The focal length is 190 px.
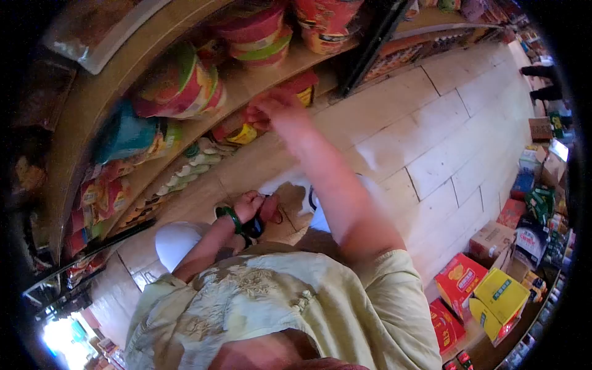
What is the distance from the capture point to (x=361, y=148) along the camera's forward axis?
29.92 inches

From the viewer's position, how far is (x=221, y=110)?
38.6cm

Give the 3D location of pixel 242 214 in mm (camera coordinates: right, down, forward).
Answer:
(-115, 70, 445)

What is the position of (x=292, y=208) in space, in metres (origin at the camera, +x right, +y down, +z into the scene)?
(0.010, 0.098, 0.798)

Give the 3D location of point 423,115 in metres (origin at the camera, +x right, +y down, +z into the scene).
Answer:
(0.650, -0.343, 0.710)

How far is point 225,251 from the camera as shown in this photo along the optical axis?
1.227 feet

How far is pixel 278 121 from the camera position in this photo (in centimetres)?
25.2

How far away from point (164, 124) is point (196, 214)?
632mm

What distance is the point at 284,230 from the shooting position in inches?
31.77

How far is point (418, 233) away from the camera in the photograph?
0.792 m

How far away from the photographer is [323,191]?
0.875ft

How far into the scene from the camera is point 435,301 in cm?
77.7

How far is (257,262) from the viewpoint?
280 mm
